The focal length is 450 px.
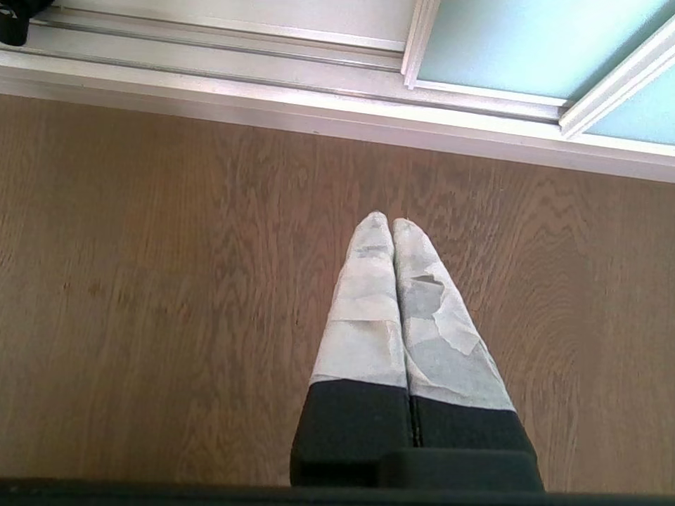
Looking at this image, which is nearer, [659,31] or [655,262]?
[659,31]

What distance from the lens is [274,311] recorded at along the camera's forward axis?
1.997ft

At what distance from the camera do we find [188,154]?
632mm

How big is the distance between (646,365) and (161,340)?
0.666 m

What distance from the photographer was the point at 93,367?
597 mm

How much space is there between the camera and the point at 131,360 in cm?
59.8

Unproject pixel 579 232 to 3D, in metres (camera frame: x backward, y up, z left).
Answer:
(-0.624, 0.029, -0.340)

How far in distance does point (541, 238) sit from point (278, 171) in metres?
0.377

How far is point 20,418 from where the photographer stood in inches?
23.12

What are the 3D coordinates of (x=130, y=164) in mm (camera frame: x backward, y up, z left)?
(-630, 122, 286)

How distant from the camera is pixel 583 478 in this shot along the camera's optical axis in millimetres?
596

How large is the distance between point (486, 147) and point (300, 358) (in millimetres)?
381

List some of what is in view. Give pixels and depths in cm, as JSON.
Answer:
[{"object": "wooden floor", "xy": [106, 281], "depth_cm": 61.1}]

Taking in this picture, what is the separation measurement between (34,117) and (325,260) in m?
0.456

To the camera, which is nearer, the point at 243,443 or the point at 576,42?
the point at 576,42

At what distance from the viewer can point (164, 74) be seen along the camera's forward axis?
576 millimetres

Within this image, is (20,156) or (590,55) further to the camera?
(20,156)

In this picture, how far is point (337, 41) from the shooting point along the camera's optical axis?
582 millimetres
